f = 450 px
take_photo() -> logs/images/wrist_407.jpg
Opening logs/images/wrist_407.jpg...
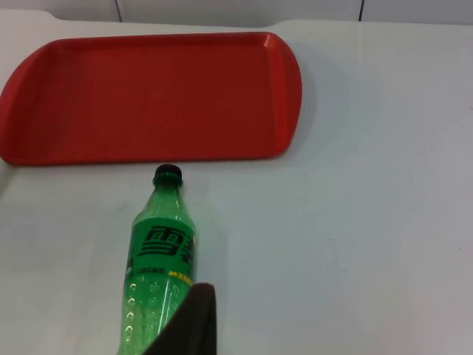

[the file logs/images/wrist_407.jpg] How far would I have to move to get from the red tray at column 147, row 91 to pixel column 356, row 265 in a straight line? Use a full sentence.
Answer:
The 3D distance between the red tray at column 147, row 91 and pixel column 356, row 265 comes to 14.5 inches.
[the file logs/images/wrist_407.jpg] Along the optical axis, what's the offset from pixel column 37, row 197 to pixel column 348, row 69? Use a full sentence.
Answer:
With pixel column 37, row 197 set to zero depth, pixel column 348, row 69 sits at 5.1 inches.
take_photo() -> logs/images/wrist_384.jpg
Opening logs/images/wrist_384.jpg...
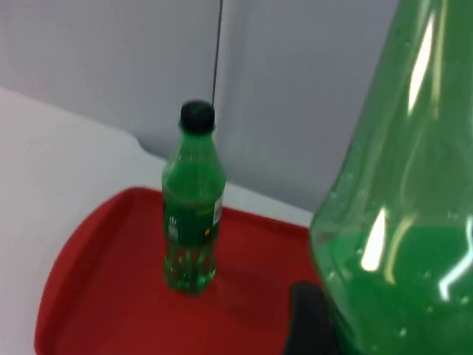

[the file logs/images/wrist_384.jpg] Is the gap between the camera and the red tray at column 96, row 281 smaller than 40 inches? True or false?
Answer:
True.
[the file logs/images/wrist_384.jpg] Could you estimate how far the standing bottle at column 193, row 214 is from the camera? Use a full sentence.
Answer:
From the lens, the standing bottle at column 193, row 214 is about 17.1 inches away.
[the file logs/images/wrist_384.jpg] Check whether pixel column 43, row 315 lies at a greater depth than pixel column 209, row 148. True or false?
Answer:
True.
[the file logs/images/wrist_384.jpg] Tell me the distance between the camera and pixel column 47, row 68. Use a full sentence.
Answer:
Seen from the camera, pixel column 47, row 68 lies at a depth of 27.8 inches.
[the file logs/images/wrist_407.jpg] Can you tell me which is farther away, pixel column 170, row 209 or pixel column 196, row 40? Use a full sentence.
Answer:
Between pixel column 170, row 209 and pixel column 196, row 40, the object deeper in the scene is pixel column 196, row 40.
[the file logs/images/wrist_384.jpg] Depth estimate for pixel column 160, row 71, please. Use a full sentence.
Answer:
The range from the camera to pixel column 160, row 71 is 24.8 inches.
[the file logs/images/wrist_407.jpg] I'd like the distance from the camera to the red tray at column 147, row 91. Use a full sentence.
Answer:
In camera coordinates, the red tray at column 147, row 91 has a depth of 24.6 inches.
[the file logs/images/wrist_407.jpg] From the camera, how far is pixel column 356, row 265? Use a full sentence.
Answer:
The photo places pixel column 356, row 265 at a depth of 17.1 inches.
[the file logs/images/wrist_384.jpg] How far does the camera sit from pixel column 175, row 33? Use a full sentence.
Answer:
By my estimate, pixel column 175, row 33 is 23.0 inches from the camera.
